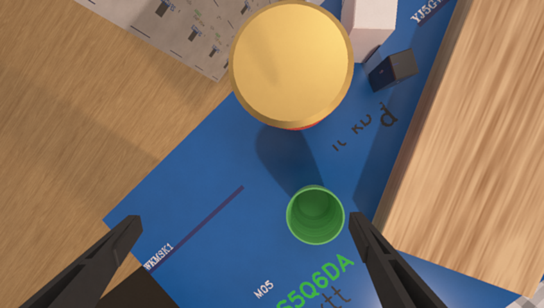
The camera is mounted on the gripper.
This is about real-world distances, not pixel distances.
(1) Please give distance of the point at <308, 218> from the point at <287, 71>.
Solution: 6.0 inches
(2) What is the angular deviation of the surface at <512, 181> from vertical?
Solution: 90°
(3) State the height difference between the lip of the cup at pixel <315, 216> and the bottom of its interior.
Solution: 2.0 inches
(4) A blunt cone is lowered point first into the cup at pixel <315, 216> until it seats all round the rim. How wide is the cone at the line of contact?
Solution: 1.7 inches
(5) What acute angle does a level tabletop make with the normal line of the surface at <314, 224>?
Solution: 11°
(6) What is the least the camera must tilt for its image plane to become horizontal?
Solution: 8°
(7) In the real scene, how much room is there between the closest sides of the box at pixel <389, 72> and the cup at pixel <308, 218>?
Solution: 3.6 inches
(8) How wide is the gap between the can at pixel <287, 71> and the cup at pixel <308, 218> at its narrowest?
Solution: 1.8 inches
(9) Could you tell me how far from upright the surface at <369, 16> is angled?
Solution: 90°
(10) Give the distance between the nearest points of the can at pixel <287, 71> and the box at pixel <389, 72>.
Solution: 1.2 inches
